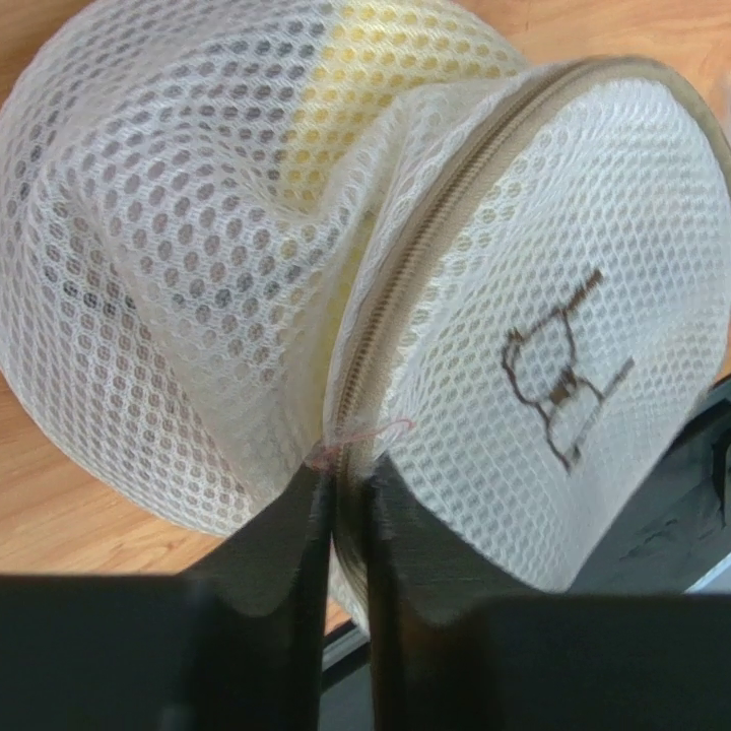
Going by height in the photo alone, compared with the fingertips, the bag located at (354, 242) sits higher.
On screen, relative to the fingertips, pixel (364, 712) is lower.
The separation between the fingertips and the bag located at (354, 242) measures 49 mm.
